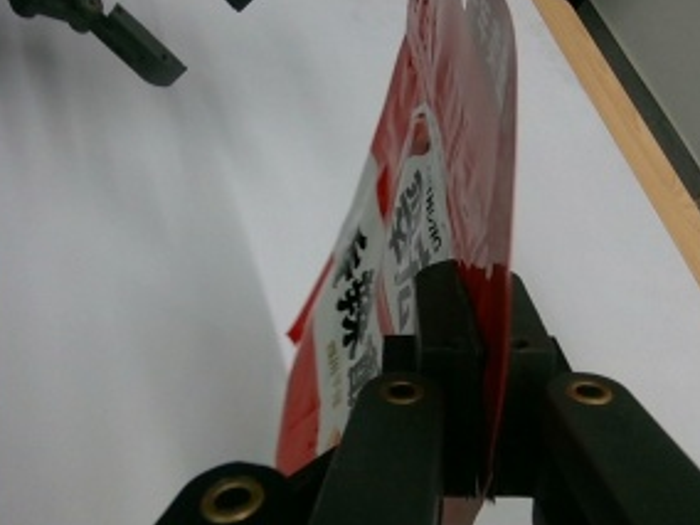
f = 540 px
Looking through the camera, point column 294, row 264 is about 346 mm away.
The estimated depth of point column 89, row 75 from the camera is 379 mm.
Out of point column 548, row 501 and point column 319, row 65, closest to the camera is point column 548, row 501.
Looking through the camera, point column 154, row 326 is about 308 mm away.
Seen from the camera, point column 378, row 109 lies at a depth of 432 mm.
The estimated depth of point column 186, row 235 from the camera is 338 mm.
